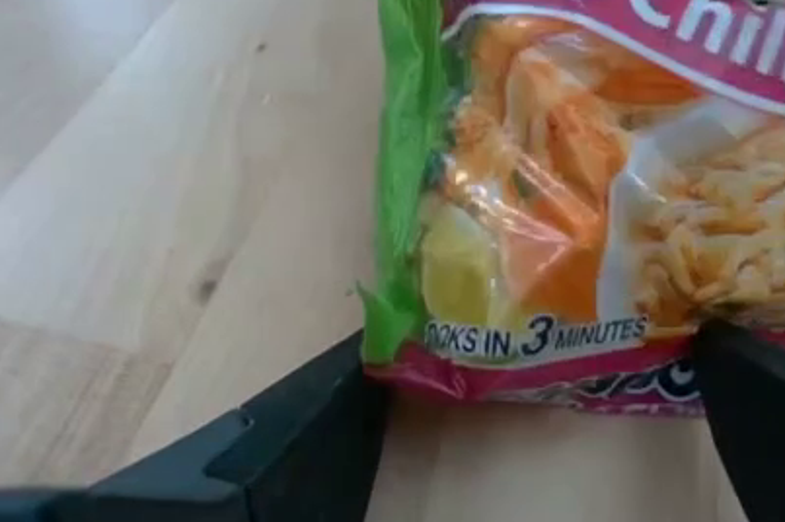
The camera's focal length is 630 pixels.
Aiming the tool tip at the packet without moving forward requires 0.8 inches right and 1.4 inches up.
